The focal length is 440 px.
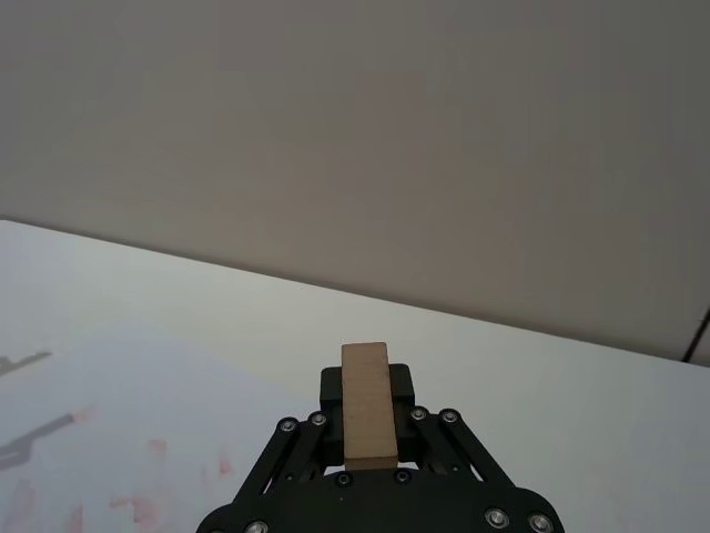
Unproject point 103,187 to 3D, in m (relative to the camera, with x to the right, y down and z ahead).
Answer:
(-0.288, -0.092, 0.503)

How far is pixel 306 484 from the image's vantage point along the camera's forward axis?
0.112 meters

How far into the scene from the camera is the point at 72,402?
13.15 inches

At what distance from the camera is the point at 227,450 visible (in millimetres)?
301

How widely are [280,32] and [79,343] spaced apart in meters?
0.314

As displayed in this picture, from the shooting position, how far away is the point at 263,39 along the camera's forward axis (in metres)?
0.339

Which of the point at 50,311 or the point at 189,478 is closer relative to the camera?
the point at 189,478

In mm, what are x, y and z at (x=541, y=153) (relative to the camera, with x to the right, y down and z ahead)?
(135, -81, 311)

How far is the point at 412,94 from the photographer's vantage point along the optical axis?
1.053 ft

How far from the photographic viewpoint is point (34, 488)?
27.8 cm

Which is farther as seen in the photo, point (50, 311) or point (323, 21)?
point (50, 311)

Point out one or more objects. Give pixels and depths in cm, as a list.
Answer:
- stamp (367, 419): 14.9 cm

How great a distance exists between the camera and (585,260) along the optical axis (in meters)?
0.342

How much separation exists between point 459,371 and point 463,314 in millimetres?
76

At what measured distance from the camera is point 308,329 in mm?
398

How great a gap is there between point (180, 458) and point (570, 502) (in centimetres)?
25.6

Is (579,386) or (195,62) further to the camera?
(195,62)

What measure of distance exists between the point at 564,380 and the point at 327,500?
0.965 feet
